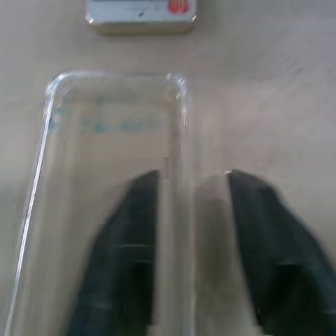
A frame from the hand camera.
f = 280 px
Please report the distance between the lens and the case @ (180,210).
The case @ (180,210) sits 11 centimetres from the camera.

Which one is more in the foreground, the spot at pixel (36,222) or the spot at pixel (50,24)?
The nearer to the camera, of the spot at pixel (36,222) and the spot at pixel (50,24), is the spot at pixel (36,222).

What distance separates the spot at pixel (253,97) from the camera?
The camera is separated from the spot at pixel (253,97) by 12 centimetres.

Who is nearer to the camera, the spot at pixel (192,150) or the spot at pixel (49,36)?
For the spot at pixel (192,150) versus the spot at pixel (49,36), closer to the camera is the spot at pixel (192,150).

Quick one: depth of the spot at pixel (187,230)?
The estimated depth of the spot at pixel (187,230) from the camera is 10 centimetres.

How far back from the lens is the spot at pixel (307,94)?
From the lens, the spot at pixel (307,94) is about 12 centimetres away.

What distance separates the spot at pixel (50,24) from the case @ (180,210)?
The distance of the spot at pixel (50,24) from the case @ (180,210) is about 11 centimetres.

